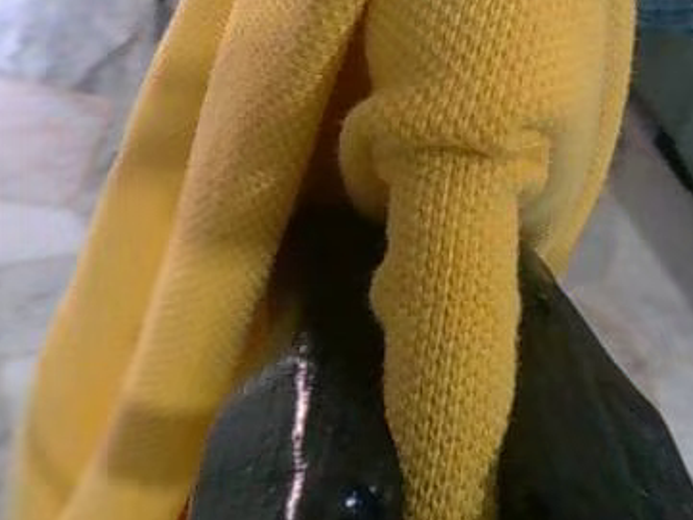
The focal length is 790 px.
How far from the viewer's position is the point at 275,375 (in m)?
0.064

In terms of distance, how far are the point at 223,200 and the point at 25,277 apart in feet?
2.804

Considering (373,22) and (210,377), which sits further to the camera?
(210,377)

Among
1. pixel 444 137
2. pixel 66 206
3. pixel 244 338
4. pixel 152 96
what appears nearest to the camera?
pixel 444 137

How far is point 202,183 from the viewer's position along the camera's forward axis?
79mm

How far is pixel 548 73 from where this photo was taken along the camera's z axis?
0.059 metres

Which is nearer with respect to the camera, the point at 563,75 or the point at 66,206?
the point at 563,75

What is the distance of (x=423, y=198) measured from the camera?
6.1 centimetres

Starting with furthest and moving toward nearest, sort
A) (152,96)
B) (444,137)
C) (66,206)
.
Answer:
(66,206) → (152,96) → (444,137)

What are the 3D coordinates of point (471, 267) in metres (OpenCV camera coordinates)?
(0.010, 0.000, 0.060)

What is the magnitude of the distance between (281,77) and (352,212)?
0.045 ft

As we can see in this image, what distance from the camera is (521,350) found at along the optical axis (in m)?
0.064

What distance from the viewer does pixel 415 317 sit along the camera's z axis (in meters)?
0.061

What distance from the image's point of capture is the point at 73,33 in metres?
1.100

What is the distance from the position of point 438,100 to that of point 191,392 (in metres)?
0.045

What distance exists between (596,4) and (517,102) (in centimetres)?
1.3

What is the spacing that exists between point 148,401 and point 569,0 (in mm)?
63

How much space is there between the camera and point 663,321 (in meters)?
1.010

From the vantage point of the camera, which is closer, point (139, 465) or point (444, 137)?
point (444, 137)

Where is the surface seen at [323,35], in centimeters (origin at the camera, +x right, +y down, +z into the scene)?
(-0.2, -1.9, 6.6)

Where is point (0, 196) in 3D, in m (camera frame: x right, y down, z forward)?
(-0.400, -0.074, 0.911)

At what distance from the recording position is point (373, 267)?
69 millimetres
